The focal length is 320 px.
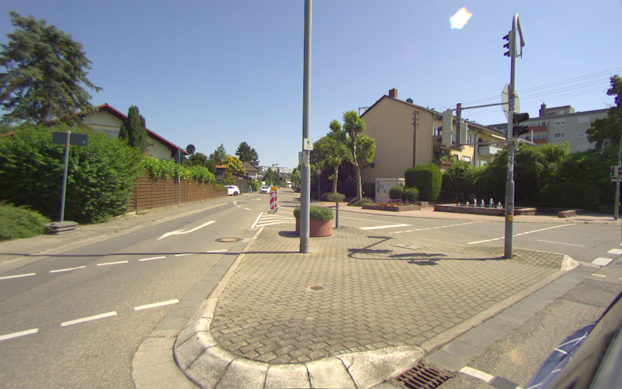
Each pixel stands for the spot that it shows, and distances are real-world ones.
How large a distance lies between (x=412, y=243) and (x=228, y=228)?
6297 mm

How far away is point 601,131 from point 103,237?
1376 inches

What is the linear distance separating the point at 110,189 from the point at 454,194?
29065 millimetres

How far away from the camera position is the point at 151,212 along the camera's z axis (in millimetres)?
16658

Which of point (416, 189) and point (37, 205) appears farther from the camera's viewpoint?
point (416, 189)

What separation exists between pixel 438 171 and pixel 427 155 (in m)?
4.79

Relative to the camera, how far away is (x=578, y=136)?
6732 centimetres

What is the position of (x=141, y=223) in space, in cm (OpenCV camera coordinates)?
(-644, 122, 1252)

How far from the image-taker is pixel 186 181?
889 inches

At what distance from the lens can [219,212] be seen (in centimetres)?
1846

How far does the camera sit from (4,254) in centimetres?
668

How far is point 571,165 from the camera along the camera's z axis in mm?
24412

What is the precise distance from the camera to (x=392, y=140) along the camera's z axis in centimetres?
3804

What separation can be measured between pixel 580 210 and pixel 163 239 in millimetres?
25396

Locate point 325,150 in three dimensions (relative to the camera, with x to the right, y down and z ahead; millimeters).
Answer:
(2066, -4301, 36112)

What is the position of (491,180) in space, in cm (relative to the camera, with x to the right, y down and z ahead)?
(1595, -84, 2781)

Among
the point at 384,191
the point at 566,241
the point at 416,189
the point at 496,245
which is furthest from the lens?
the point at 384,191

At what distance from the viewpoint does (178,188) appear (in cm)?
2079

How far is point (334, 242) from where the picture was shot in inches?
351

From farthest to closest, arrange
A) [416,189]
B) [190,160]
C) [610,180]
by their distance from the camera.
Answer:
1. [190,160]
2. [416,189]
3. [610,180]

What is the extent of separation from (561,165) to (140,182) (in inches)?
1162

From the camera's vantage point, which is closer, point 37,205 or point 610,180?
point 37,205

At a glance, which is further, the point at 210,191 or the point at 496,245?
the point at 210,191
